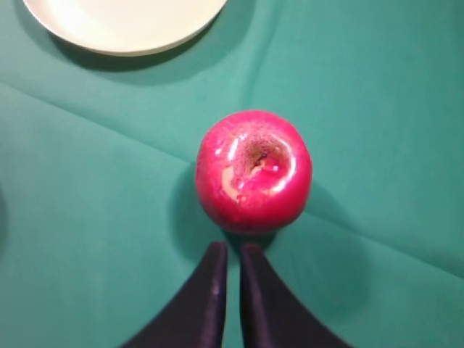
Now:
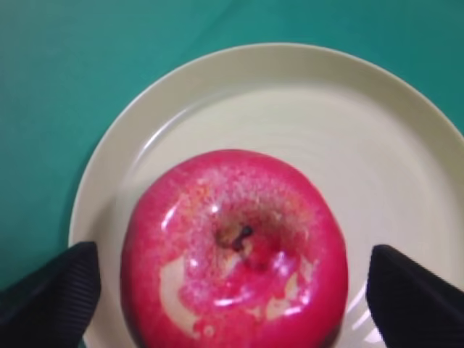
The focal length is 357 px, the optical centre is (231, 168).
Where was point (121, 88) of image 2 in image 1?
out of view
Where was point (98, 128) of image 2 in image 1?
out of view
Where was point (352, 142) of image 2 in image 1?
out of view
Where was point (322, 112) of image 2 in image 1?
out of view
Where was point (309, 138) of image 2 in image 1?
out of view
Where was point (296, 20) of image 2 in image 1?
out of view
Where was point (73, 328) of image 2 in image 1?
on the gripper
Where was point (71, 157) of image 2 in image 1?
out of view
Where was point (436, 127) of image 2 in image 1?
out of view
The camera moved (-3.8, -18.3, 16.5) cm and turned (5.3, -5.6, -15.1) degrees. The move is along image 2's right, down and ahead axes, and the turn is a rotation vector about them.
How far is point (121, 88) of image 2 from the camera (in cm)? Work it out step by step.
In image 1: out of view, so can't triangulate
Estimated depth ~ 20.0 cm
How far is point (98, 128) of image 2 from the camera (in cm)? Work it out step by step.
In image 1: out of view, so can't triangulate
Estimated depth ~ 19.1 cm
